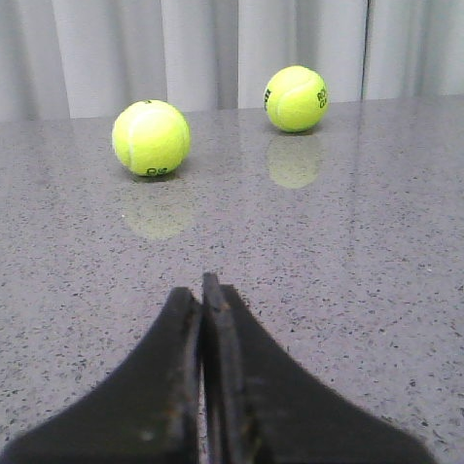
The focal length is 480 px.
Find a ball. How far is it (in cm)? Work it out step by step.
Location: (151, 135)
Edge pixels: (112, 138), (190, 138)
Span in pixels = 190 - 112 = 78 px
Real span ≈ 7.1 cm
Depth = focal length · real span / span in pixels = 480 · 7.1 / 78 = 43.7 cm
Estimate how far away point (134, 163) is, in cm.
42.5
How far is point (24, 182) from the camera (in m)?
0.467
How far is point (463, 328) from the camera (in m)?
0.228
